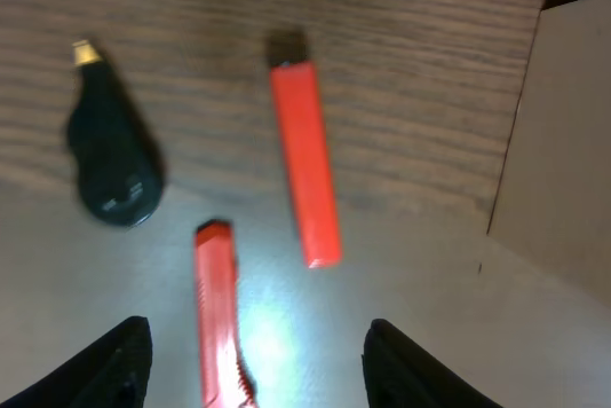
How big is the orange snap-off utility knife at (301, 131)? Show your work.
Real size ≈ 12.5 cm
Edges: (286, 33), (323, 266)
Size in pixels = sqrt((323 - 286)^2 + (266 - 33)^2) = 236 px
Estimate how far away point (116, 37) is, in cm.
19.5
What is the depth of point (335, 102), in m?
0.21
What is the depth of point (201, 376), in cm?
24.7
